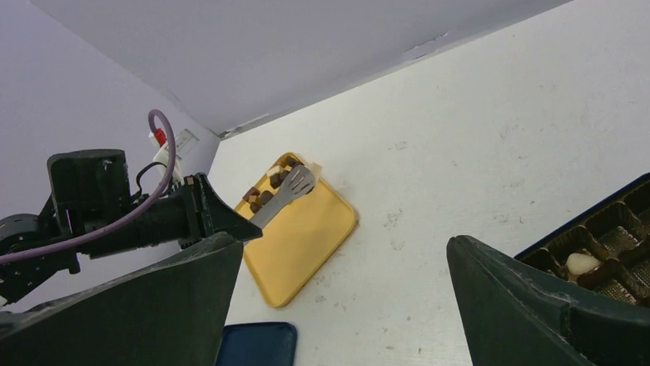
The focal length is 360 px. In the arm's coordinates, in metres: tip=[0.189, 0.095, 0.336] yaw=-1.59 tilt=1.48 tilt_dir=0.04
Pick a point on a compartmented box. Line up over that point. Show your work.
Compartmented box: pixel (639, 232)
Going straight down, the gripper lands at: (518, 360)
Offset right in the picture ≈ 0.149 m
Offset up in the picture ≈ 0.106 m
Picture right, in the arm's axes = (cos(yaw), sin(yaw)) = (cos(-1.59), sin(-1.59)) = (-0.019, -1.000)
Picture up, in the arm's axes = (-sin(yaw), cos(yaw)) = (1.000, -0.019)
Move = offset right × picture right + offset up × picture up = 0.149 × (-0.019, -1.000) + 0.106 × (1.000, -0.019) = (0.103, -0.151) m
New position = tip + move = (0.189, 0.095) + (0.103, -0.151) = (0.292, -0.056) m
Distance to move = √(0.103² + (-0.151)²) = 0.183 m
Already lined up (within 0.02 m)? 0.183 ≥ 0.02, so no
